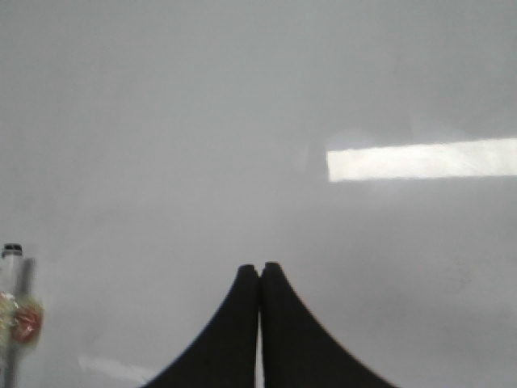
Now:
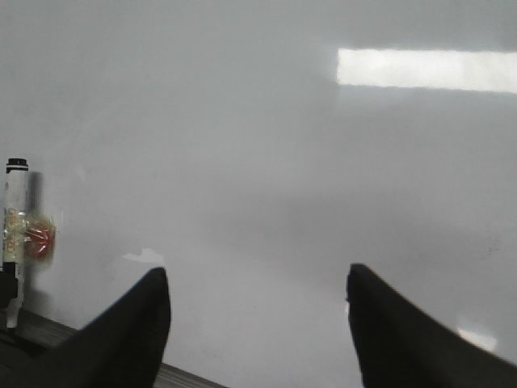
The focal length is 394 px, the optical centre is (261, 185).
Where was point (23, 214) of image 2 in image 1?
[13, 298]
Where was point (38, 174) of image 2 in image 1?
[31, 260]
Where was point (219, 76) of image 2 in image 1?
[198, 155]
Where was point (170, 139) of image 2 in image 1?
[155, 213]
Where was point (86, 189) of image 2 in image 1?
[75, 268]
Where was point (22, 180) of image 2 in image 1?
[15, 265]
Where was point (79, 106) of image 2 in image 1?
[74, 192]
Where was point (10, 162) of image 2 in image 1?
[5, 247]
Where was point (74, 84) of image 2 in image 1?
[71, 174]
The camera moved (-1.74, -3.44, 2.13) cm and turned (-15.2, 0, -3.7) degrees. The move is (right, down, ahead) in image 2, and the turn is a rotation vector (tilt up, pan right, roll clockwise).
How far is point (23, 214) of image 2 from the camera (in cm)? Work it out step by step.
In image 1: (13, 298)
Lens distortion: small
Corrected for the turn = (13, 298) rotated by (15.2, 0, 3.7) degrees = (18, 175)
Disparity in y = 175 - 214 = -39 px
Pixels from centre = 175 - 185 = -10 px
Depth = (focal length × move down - pixels from centre × move ahead) / disparity = (394 × (-3.44) - (-10) × 2.13) / (-39) = (-1355.36 - (-21.3)) / (-39) = -1334.06 / (-39) = 34.2 cm
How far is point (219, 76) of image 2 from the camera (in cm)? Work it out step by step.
In image 1: (198, 155)
Lens distortion: small
Corrected for the turn = (198, 155) rotated by (15.2, 0, 3.7) degrees = (200, 41)
Disparity in y = 41 - 76 = -35 px
Pixels from centre = 41 - 185 = -144 px
Depth = (focal length × move down - pixels from centre × move ahead) / disparity = (394 × (-3.44) - (-144) × 2.13) / (-35) = (-1355.36 - (-306.72)) / (-35) = -1048.64 / (-35) = 30.0 cm
